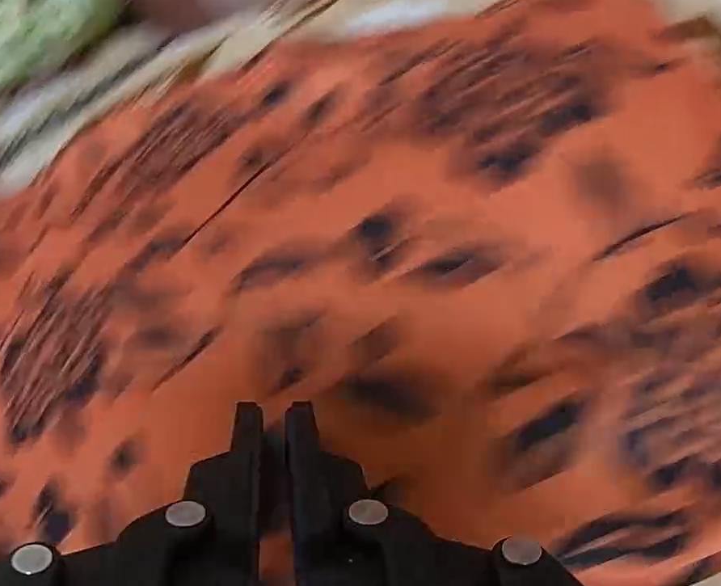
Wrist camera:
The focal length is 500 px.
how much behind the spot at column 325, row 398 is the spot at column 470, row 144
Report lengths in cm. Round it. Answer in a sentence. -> That's about 3cm.
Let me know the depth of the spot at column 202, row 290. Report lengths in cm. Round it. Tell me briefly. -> Around 17cm.
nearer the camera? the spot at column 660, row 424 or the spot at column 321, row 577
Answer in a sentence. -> The spot at column 321, row 577 is closest.
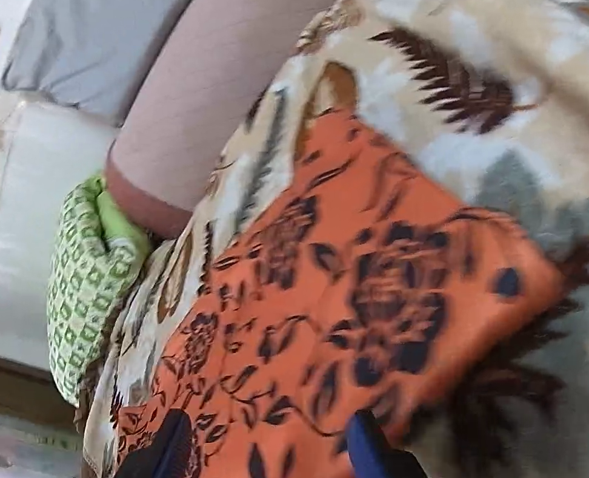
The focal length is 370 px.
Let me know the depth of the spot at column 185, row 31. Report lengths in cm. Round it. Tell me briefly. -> Around 62cm.
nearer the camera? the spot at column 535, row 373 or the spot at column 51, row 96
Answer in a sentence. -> The spot at column 535, row 373 is closest.
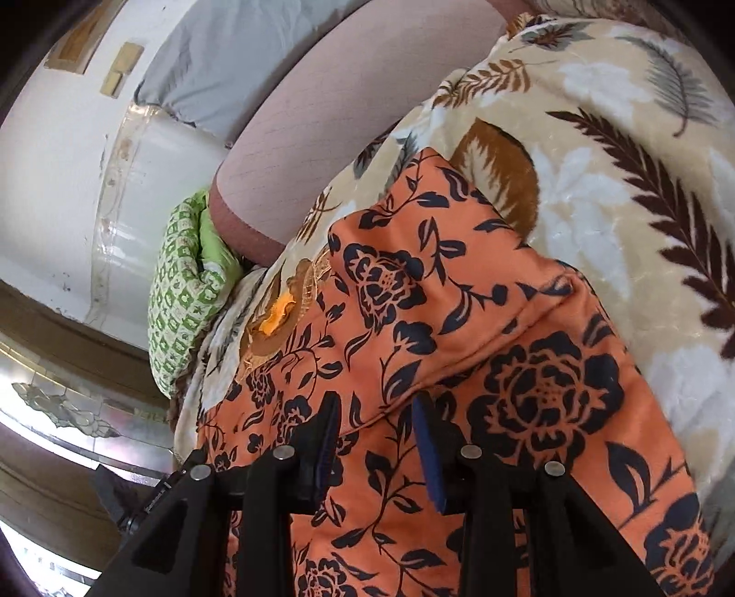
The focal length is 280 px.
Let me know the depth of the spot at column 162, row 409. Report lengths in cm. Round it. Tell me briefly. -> Around 94cm.
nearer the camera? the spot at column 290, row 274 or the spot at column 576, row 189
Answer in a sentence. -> The spot at column 576, row 189 is closest.
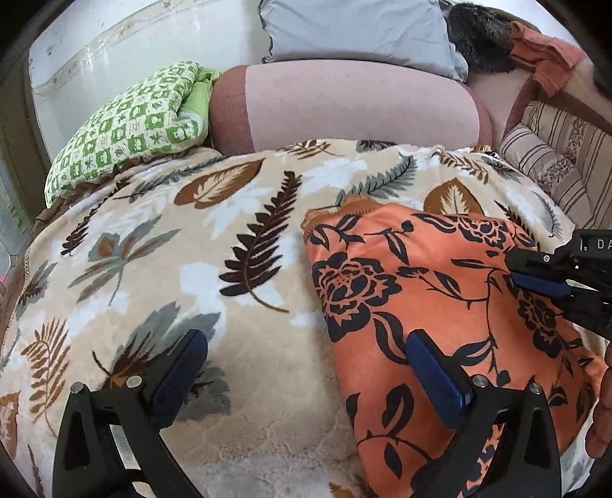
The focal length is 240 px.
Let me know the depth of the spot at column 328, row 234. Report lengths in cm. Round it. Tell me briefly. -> Around 19cm.
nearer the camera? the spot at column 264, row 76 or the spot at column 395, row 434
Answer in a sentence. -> The spot at column 395, row 434 is closest.
